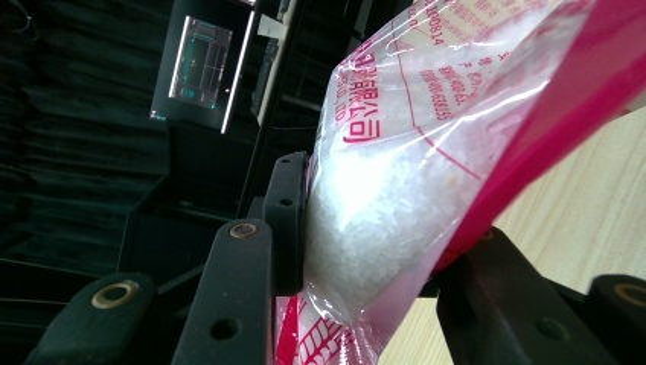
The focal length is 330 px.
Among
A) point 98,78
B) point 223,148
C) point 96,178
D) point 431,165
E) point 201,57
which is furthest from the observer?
point 96,178

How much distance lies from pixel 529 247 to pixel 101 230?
2.713m

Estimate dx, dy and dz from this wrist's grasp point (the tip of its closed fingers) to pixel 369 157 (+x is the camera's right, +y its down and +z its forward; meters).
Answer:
(0.000, -0.008, -0.039)

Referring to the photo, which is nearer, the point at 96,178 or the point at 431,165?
the point at 431,165

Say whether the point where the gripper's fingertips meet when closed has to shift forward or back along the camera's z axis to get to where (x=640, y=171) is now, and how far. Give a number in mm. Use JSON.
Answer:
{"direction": "forward", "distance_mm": 63}

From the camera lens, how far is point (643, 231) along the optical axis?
168 millimetres

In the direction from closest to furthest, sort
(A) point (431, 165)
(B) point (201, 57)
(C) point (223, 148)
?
(A) point (431, 165) → (B) point (201, 57) → (C) point (223, 148)

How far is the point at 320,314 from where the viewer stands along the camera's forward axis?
0.084 meters

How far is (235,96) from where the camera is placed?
5.569ft

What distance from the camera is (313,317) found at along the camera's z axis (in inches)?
3.37

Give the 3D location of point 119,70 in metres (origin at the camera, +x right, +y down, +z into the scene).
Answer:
(-1.272, -0.704, 2.054)

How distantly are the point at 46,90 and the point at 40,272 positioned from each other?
1.190m

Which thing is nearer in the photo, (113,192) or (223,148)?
(223,148)

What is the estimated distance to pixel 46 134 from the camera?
2.118m

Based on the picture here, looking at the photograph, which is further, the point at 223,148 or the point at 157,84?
the point at 223,148

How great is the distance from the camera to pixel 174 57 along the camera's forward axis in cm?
162.2

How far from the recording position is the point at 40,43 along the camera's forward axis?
197.7cm

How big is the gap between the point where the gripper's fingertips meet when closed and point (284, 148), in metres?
1.716

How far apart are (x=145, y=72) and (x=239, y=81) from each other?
32.22 inches

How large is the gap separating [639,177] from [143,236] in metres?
1.889

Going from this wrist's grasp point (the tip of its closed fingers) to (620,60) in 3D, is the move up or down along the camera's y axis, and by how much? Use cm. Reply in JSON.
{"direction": "up", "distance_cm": 2.2}

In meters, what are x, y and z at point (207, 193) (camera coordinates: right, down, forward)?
(-0.710, 0.068, 2.046)

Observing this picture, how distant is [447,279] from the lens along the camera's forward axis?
7.4 cm

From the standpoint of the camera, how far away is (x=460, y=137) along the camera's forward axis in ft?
0.202

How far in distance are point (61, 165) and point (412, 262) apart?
108.13 inches

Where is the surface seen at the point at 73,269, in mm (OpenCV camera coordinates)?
(-1798, 630, 2368)

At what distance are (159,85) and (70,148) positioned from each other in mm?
1005
